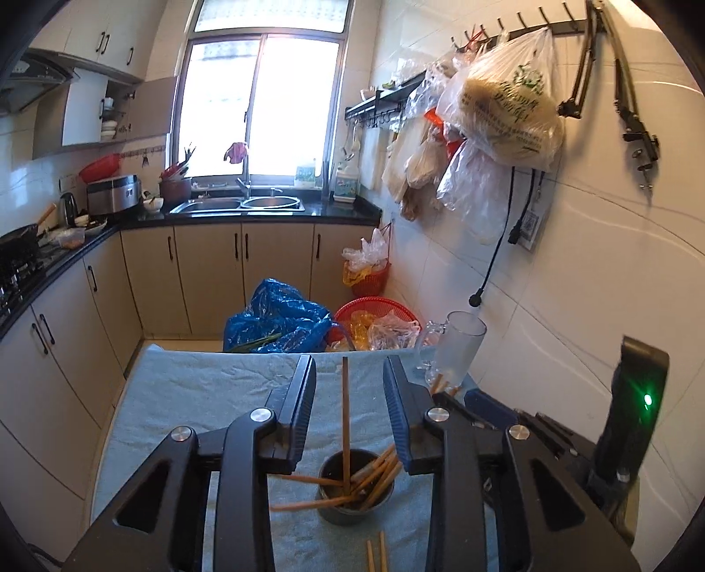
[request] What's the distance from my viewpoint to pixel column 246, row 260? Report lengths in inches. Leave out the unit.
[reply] 51.5
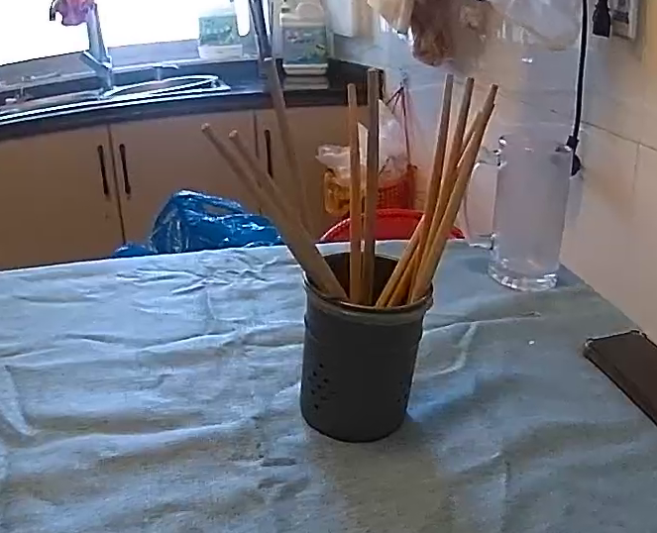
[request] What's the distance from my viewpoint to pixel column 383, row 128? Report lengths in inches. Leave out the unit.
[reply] 53.1
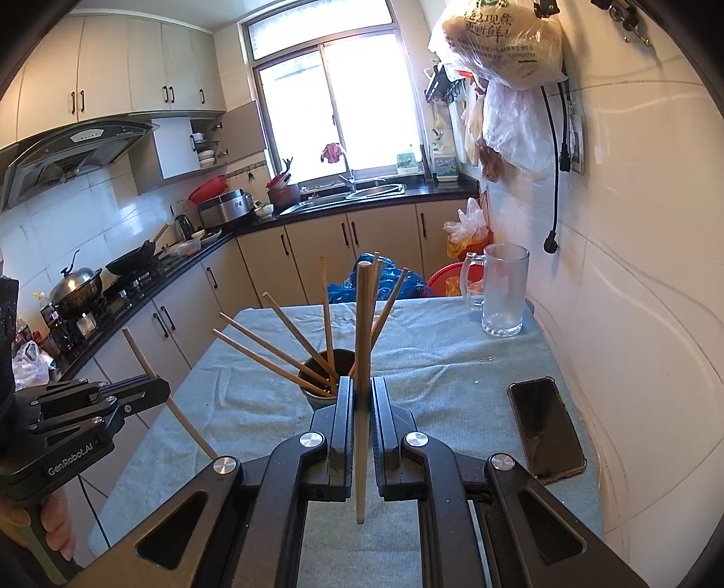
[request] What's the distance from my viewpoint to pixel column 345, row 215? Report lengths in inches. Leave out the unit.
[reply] 55.5
